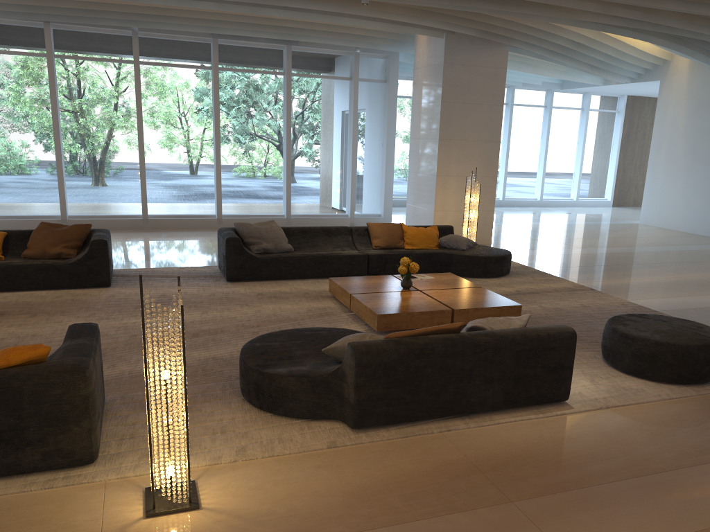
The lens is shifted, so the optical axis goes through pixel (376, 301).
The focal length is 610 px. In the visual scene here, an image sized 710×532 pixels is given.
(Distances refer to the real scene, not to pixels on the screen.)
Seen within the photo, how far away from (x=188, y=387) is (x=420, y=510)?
2.14m

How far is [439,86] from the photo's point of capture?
10590mm

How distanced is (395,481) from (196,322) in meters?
3.33

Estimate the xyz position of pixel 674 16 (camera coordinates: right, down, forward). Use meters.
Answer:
(4.06, -3.89, 8.37)

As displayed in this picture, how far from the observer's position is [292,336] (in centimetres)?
472

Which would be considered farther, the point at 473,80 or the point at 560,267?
the point at 473,80

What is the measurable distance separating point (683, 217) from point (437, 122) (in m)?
7.41

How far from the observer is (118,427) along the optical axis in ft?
12.6

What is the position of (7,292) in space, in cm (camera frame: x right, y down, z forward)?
(-410, -10, 683)

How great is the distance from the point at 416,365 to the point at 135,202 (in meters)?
9.46

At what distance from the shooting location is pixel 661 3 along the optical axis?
7.37 metres

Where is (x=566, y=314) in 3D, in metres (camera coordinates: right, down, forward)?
(2.13, 0.15, 6.86)

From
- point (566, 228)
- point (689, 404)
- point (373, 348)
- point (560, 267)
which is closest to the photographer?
point (373, 348)

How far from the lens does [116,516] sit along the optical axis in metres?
2.98

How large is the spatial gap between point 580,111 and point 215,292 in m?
15.7

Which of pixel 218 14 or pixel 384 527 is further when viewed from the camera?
pixel 218 14

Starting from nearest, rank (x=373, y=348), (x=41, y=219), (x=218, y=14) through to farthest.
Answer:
(x=373, y=348) → (x=218, y=14) → (x=41, y=219)

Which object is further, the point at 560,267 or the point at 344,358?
the point at 560,267

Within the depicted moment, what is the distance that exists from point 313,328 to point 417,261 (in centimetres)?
387

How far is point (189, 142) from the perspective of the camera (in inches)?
464

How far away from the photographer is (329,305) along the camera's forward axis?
6859 millimetres

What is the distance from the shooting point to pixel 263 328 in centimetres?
593

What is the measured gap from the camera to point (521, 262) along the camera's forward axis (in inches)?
392
